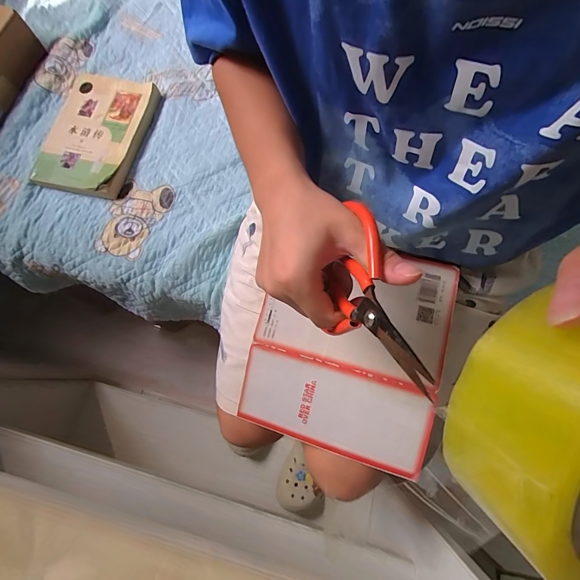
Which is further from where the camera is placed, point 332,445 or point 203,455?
point 203,455

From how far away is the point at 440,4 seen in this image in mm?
179

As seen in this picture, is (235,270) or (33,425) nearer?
(235,270)

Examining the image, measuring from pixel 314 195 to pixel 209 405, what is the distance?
0.934 metres

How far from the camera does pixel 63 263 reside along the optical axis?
56.0cm

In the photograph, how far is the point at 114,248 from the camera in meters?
0.546

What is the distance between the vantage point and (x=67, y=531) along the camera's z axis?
24.4 centimetres

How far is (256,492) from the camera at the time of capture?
80.4 cm

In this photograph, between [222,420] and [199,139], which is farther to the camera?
[199,139]

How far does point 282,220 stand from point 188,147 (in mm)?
455

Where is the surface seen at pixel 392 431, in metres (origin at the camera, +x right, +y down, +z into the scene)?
(0.109, 0.151, 0.343)

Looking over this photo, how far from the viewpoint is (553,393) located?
4.04 inches

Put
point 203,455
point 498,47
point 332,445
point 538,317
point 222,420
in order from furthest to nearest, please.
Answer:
point 203,455 → point 222,420 → point 332,445 → point 498,47 → point 538,317

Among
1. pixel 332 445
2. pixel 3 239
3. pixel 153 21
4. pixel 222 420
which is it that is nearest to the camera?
pixel 332 445

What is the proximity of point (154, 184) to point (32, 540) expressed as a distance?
50.3 cm

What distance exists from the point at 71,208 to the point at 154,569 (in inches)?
22.19

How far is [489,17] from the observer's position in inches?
6.95

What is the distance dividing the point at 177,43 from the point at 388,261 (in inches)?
28.84

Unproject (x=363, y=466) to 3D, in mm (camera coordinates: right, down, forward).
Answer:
(81, 194, 355)

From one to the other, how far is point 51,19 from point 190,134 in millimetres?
444

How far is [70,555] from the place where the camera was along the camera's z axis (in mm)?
238

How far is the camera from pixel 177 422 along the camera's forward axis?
95.9 centimetres

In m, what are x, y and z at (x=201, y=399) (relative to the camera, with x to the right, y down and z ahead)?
(-0.280, 0.347, 1.023)
